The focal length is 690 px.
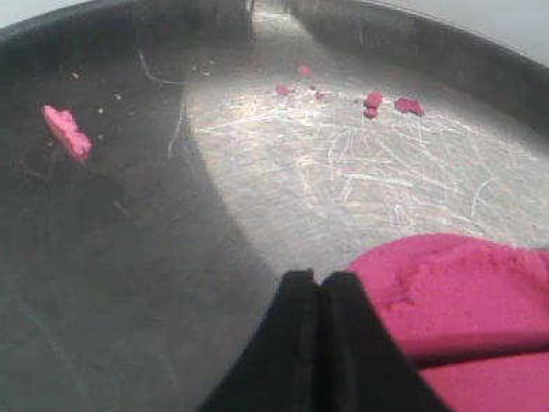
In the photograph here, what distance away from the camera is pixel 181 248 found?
16.0 centimetres

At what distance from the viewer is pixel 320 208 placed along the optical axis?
0.590ft

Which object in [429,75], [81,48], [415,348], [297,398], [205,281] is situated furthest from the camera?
[429,75]

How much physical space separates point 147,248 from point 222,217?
2.0 cm

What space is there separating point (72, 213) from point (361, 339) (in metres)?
0.085

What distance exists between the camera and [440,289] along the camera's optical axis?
0.138m

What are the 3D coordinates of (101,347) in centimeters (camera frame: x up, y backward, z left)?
(-2.7, -14.1, 3.3)

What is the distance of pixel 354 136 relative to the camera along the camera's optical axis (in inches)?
7.88

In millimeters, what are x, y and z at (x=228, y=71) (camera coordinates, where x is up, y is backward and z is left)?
(39, -198, 13)

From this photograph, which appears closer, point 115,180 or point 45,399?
point 45,399

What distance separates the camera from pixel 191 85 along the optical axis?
0.625 ft

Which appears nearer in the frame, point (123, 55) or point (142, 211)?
point (142, 211)

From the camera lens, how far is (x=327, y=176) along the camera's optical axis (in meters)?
0.188

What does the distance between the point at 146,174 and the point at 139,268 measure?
26mm

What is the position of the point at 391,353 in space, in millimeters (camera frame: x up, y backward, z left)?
(-19, -91, -15)

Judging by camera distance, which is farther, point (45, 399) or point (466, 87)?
point (466, 87)

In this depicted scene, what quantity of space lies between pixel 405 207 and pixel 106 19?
94 mm

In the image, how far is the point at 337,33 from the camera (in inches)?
8.46

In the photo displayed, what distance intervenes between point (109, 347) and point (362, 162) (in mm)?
87

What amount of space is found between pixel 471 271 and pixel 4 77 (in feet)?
0.372

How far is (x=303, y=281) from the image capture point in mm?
112

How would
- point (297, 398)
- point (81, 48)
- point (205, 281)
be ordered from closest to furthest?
point (297, 398) < point (205, 281) < point (81, 48)

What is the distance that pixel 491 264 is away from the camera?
0.472 feet
